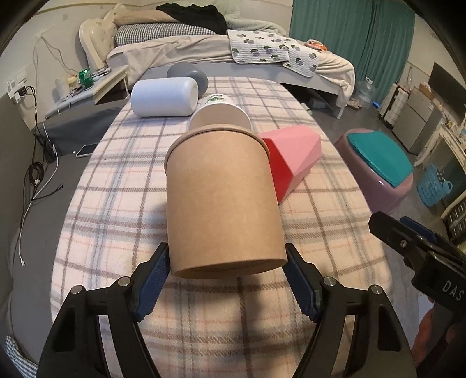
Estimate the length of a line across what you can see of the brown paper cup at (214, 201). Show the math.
Physical span: about 6.5 cm
Endpoints: (166, 209), (274, 193)
Span in pixels = sqrt((274 - 166)^2 + (209 - 193)^2) = 109 px
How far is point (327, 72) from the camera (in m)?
0.964
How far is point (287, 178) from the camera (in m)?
0.141
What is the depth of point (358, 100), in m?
1.680
